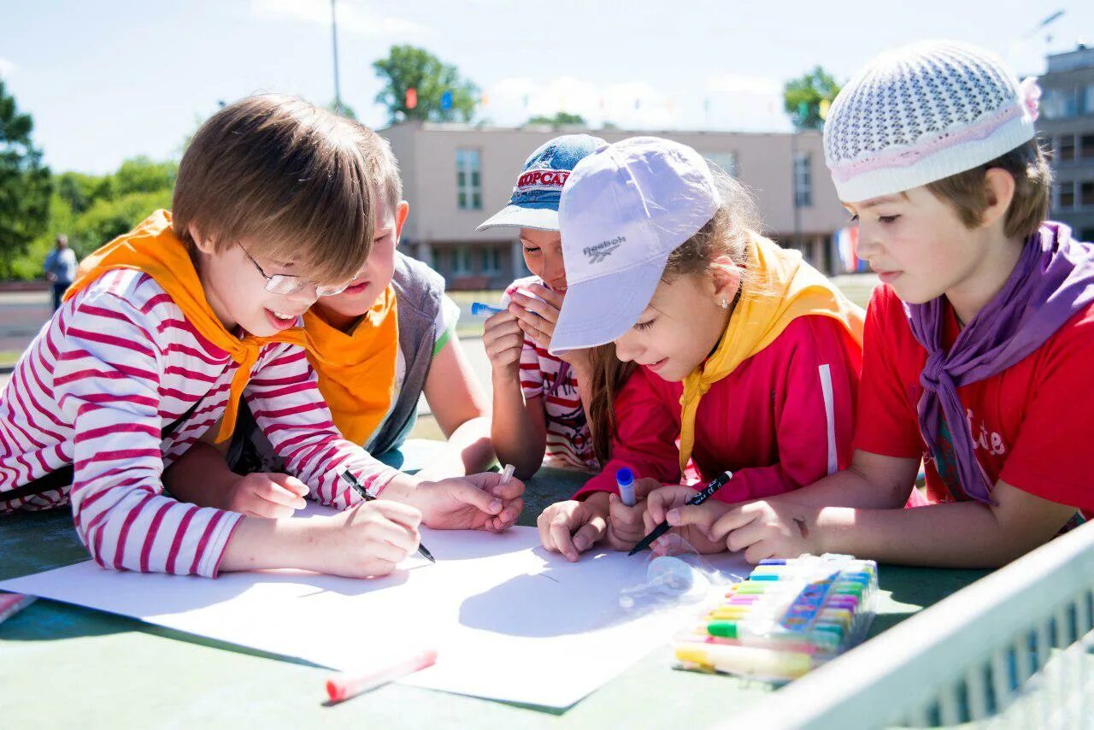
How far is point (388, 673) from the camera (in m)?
1.104
